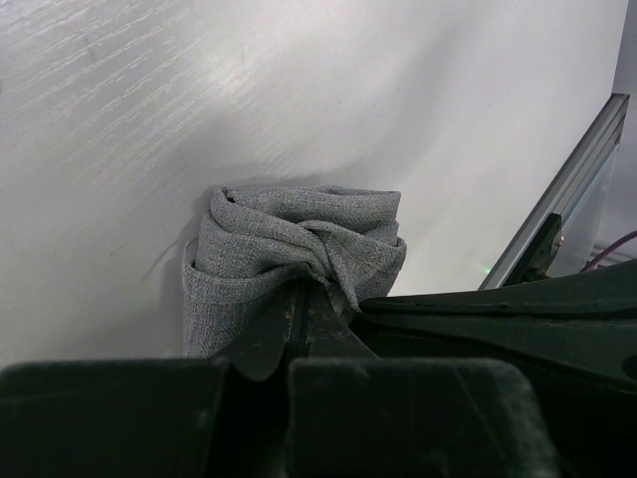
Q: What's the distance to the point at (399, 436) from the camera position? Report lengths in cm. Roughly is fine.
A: 3 cm
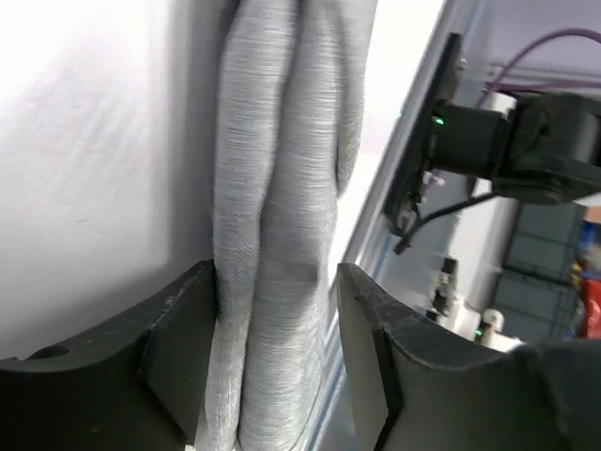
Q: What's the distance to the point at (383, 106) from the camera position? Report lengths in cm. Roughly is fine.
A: 30 cm
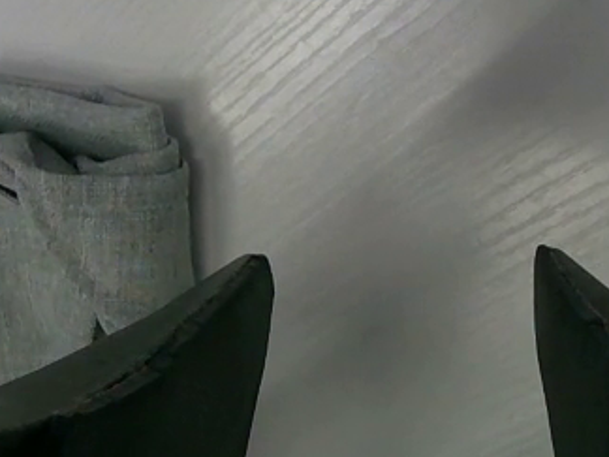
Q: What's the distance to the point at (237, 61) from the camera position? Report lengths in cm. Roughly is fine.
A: 20 cm
